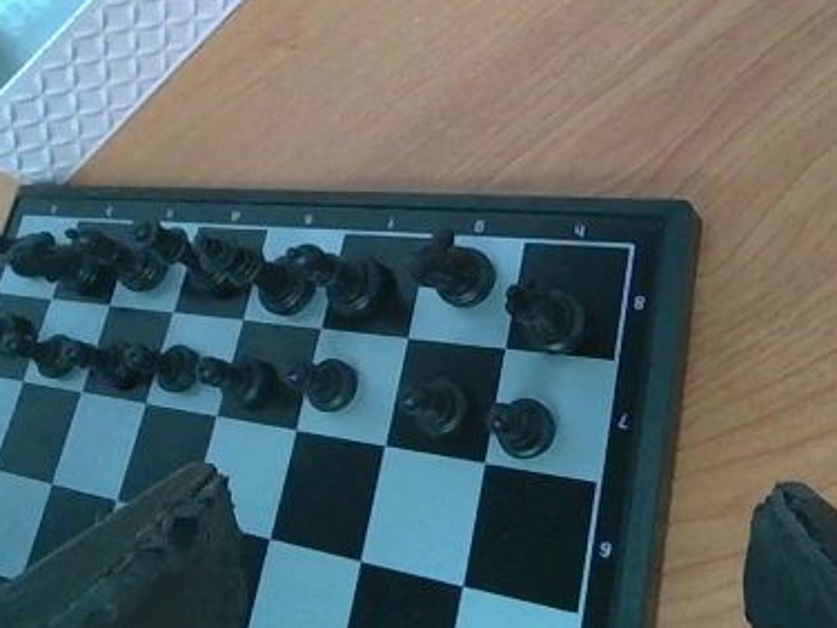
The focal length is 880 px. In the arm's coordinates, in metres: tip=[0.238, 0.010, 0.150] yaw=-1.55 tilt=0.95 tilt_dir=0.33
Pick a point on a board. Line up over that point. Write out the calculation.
Board: pixel (453, 589)
Where the gripper would land: (732, 554)
Offset right in the picture ≈ -0.069 m
Offset up in the picture ≈ -0.008 m
Picture right, in the arm's axes = (cos(yaw), sin(yaw)) = (cos(-1.55), sin(-1.55)) = (0.021, -1.000)
Picture up, in the arm's axes = (-sin(yaw), cos(yaw)) = (1.000, 0.021)
Move = offset right × picture right + offset up × picture up = -0.069 × (0.021, -1.000) + (-0.008) × (1.000, 0.021) = (-0.009, 0.069) m
Target = tip + move = (0.238, 0.010) + (-0.009, 0.069) = (0.229, 0.079) m
Length of the move = √((-0.009)² + 0.069²) = 0.070 m
Lined up to begin with (within 0.02 m)? 0.070 ≥ 0.02, so no
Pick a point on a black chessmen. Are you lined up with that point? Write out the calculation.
Black chessmen: pixel (457, 270)
Where the gripper would land: (732, 554)
Offset right in the picture ≈ -0.060 m
Offset up in the picture ≈ 0.073 m
Picture right, in the arm's axes = (cos(yaw), sin(yaw)) = (cos(-1.55), sin(-1.55)) = (0.021, -1.000)
Picture up, in the arm's axes = (-sin(yaw), cos(yaw)) = (1.000, 0.021)
Move = offset right × picture right + offset up × picture up = -0.060 × (0.021, -1.000) + 0.073 × (1.000, 0.021) = (0.072, 0.062) m
Target = tip + move = (0.238, 0.010) + (0.072, 0.062) = (0.310, 0.072) m
Length of the move = √(0.072² + 0.062²) = 0.095 m
Lined up (within 0.02 m)? 0.095 ≥ 0.02, so no
